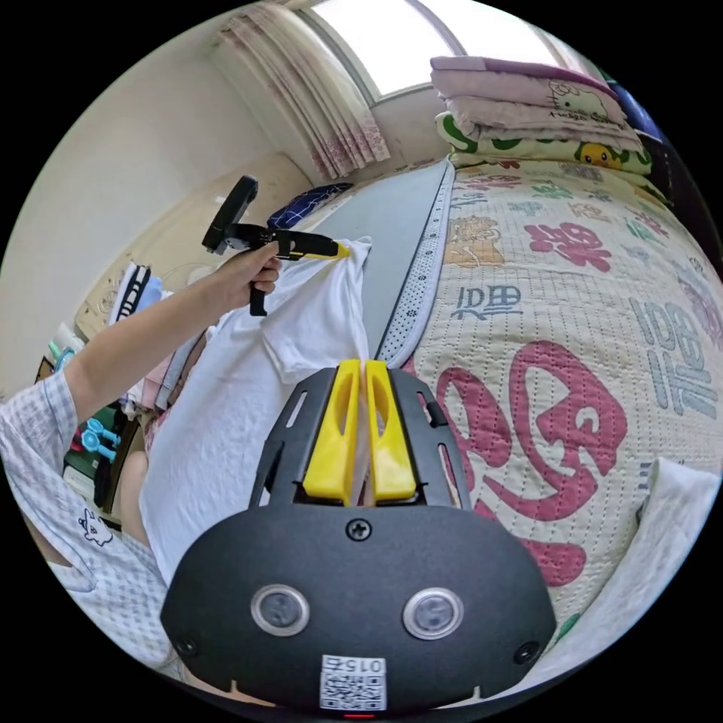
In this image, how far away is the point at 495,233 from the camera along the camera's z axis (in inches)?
10.15

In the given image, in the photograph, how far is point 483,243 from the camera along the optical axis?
10.13 inches

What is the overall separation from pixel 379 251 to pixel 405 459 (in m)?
0.374

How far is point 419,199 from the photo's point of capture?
1.489 feet

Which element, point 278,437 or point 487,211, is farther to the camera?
point 487,211

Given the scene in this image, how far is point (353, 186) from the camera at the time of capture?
1341mm

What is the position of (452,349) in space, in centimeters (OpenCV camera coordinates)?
(9.0, -1.8, 19.3)

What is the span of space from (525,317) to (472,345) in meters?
0.066

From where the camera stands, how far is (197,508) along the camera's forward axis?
202 millimetres

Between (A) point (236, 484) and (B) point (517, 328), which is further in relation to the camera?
(A) point (236, 484)

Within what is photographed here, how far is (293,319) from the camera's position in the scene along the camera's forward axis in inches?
12.13

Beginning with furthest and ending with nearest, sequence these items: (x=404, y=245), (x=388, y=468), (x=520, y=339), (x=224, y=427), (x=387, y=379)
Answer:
(x=404, y=245) → (x=224, y=427) → (x=520, y=339) → (x=387, y=379) → (x=388, y=468)

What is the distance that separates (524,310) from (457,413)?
131mm

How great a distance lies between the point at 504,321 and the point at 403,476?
0.193m

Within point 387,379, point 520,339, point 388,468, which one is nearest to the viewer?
point 388,468

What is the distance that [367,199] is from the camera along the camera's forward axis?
708 millimetres

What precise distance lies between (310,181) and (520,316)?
89.09 inches

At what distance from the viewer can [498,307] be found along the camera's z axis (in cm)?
19.2

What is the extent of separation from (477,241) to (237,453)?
0.451 m

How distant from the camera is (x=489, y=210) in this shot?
0.993ft

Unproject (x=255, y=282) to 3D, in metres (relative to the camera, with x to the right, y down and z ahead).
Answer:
(-0.148, -0.124, 0.273)

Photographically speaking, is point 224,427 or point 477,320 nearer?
point 477,320

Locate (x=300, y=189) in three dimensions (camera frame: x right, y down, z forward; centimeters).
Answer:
(-52.4, -162.5, 150.1)
